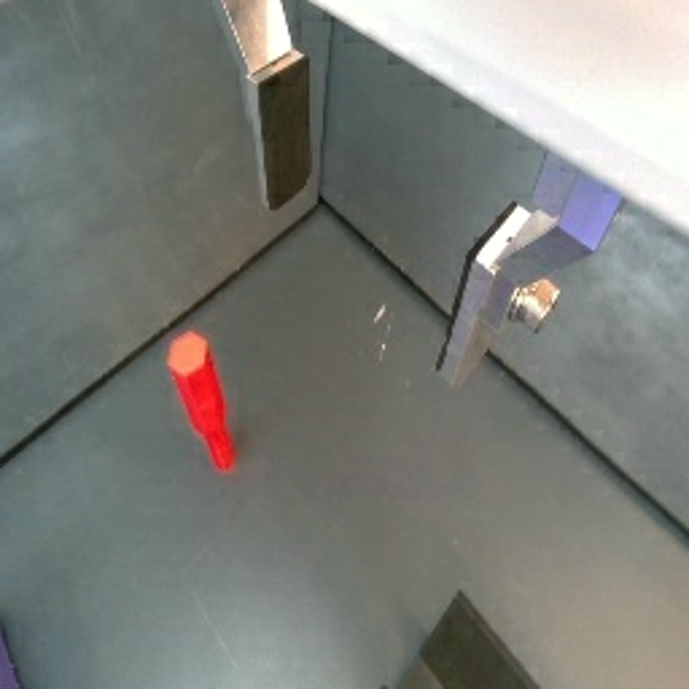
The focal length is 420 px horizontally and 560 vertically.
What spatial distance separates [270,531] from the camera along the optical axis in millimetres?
288

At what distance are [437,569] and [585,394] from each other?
0.152 meters

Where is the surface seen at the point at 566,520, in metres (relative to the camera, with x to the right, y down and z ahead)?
(0.162, 0.091, 0.293)

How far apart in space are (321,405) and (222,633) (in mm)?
138

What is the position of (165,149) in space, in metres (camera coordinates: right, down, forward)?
(-0.145, -0.126, 0.355)

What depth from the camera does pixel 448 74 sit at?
0.250 ft

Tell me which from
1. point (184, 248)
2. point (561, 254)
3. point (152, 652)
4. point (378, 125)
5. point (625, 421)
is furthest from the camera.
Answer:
point (378, 125)

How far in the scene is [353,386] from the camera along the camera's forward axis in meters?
0.344

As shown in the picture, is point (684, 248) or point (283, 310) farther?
point (283, 310)

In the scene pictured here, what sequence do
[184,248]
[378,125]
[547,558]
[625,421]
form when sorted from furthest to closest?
1. [378,125]
2. [184,248]
3. [625,421]
4. [547,558]

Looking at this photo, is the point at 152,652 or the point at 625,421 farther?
the point at 625,421

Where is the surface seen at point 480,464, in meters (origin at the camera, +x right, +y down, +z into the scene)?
(0.107, 0.065, 0.313)

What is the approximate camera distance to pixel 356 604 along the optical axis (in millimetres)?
268

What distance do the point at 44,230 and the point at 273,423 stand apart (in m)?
0.203

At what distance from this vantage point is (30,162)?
1.006 ft

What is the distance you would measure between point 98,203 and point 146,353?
0.097 m

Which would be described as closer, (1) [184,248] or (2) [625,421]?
(2) [625,421]

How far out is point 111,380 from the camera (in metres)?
0.344

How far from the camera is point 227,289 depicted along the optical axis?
0.391 m

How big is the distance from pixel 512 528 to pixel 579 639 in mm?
60

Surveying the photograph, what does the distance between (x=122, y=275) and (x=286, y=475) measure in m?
0.182

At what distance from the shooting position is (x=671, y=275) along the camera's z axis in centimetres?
27.9

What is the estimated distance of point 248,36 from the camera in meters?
0.113
